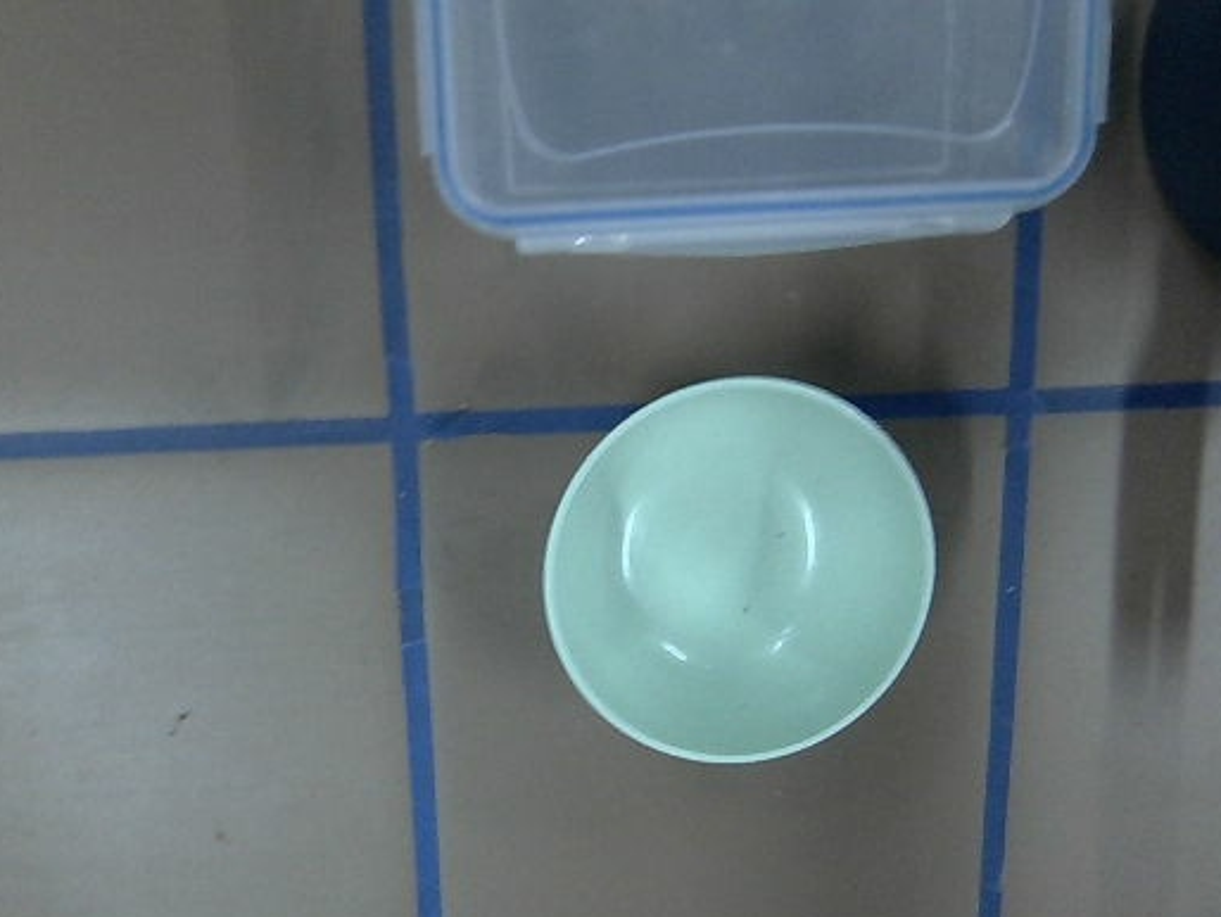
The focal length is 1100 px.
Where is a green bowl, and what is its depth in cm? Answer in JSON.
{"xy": [739, 557], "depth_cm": 43.3}
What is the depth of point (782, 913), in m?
0.474
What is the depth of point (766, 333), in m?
0.421
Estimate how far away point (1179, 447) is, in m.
0.436
